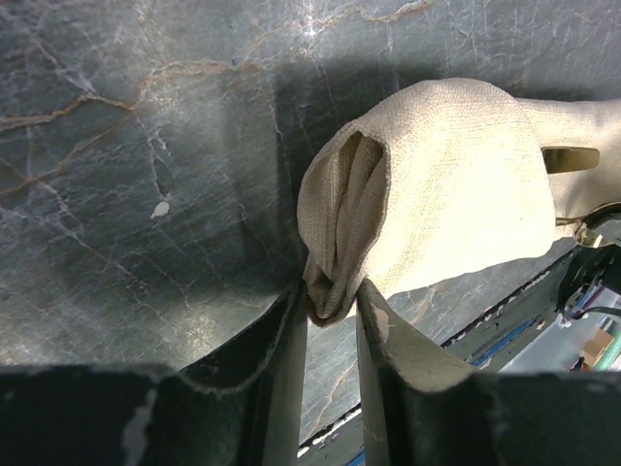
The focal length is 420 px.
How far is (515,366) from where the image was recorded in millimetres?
449

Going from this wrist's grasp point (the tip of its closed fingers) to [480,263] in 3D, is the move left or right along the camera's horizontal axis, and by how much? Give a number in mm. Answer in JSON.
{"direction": "right", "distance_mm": 68}

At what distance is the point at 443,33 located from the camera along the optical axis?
13.5 centimetres

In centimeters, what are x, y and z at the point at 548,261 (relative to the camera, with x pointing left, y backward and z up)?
(-20.3, -34.3, -2.4)

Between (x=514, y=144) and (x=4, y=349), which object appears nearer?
(x=4, y=349)

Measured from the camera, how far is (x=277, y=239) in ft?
0.444

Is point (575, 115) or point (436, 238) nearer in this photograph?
point (436, 238)

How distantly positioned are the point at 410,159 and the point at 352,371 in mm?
136

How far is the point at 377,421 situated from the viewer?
0.075 metres

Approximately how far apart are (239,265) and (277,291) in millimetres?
23

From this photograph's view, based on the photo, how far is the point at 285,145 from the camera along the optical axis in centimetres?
11.9

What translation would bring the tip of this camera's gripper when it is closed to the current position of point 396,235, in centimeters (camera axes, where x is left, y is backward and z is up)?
(-2.0, 1.9, 1.8)

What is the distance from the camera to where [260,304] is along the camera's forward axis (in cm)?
14.6

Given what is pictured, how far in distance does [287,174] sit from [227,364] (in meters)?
0.064

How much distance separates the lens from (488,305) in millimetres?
298

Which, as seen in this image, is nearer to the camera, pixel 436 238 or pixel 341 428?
pixel 436 238

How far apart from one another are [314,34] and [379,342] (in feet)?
0.254

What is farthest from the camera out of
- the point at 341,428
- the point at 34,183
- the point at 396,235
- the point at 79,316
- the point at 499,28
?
the point at 341,428

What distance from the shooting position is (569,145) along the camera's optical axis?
0.633 ft

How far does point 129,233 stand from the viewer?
0.341 feet

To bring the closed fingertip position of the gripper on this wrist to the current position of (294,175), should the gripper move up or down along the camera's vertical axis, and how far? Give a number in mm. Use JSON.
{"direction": "up", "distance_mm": 36}

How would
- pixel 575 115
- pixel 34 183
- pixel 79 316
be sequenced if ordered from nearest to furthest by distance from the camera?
1. pixel 34 183
2. pixel 79 316
3. pixel 575 115

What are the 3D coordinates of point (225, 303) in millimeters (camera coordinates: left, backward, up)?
(27, -135, -22)

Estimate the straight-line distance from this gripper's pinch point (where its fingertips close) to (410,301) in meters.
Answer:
0.082

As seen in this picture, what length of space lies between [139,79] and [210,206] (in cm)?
3.6

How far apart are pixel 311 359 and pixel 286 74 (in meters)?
0.123

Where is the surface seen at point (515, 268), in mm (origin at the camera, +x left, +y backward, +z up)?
(-149, -294, -26)
